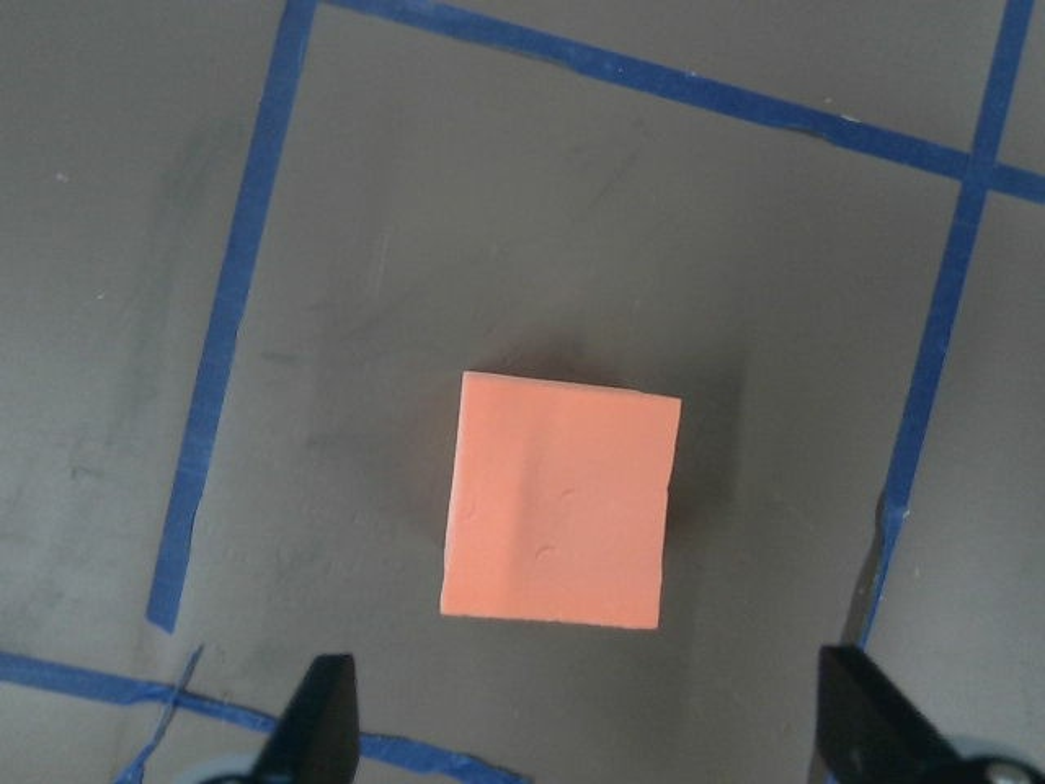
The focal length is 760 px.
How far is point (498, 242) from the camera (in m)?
0.250
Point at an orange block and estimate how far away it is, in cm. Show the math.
Pixel: (564, 464)
Edges: (548, 620), (572, 384)
Span in the image = √((572 - 548)² + (620 - 384)²) = 237 px
Real span ≈ 6.2 cm
Depth = focal length · real span / span in the image = 760 · 6.2 / 237 = 19.9 cm
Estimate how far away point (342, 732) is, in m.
0.134
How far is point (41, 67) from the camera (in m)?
0.236
